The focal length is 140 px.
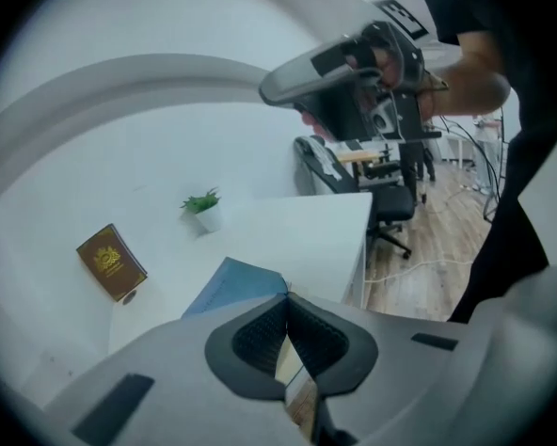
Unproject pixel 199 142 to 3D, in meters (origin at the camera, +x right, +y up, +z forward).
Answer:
(-0.352, 0.361, 0.541)

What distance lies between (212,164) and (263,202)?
1.006 feet

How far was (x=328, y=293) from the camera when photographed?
19.5cm

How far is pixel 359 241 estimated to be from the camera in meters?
0.266

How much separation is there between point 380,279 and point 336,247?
2.896 feet

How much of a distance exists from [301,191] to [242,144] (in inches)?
25.19

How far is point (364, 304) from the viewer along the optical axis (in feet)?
2.429

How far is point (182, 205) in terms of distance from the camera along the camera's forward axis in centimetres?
51.4

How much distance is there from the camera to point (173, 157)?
1.530 ft

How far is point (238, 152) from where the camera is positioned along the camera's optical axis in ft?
2.303

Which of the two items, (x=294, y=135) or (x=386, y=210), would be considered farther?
(x=294, y=135)

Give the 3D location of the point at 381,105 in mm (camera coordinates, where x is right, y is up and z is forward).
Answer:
(93, 106, 89)

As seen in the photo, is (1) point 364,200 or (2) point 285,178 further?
(2) point 285,178

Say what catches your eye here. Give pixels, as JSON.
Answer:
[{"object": "teal cover", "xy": [234, 280]}]

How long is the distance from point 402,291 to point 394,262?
247 mm

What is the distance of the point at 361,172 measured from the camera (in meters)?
1.903

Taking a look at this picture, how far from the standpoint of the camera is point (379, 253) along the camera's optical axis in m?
1.011

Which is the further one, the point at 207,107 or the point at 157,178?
the point at 207,107
